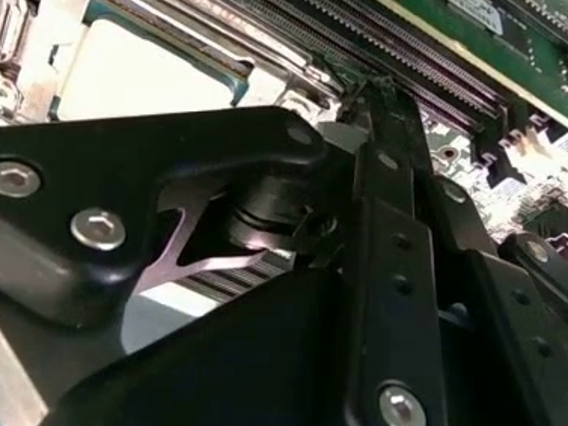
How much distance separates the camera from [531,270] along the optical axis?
0.111 meters

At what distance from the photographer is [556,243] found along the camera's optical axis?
0.180 meters

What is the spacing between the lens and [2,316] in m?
0.075

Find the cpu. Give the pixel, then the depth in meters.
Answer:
[145,69], 0.153 meters

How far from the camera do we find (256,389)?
7.1 cm

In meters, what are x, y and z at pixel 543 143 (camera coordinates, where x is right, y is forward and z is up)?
(0.062, 0.136, 0.016)

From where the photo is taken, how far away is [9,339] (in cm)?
7.4

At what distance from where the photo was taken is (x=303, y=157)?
0.355 ft

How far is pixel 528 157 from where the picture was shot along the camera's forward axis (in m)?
0.139

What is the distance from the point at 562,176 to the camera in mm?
166

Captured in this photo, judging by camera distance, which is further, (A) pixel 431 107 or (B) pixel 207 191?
(A) pixel 431 107

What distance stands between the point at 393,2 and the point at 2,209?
6.7 centimetres

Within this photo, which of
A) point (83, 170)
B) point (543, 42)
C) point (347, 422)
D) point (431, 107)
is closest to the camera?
point (347, 422)

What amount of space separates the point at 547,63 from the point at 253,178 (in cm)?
6.6

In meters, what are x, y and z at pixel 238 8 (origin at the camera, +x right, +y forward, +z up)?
(-0.011, 0.140, 0.049)

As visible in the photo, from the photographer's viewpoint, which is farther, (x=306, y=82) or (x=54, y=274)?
(x=306, y=82)

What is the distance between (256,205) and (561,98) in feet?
0.210
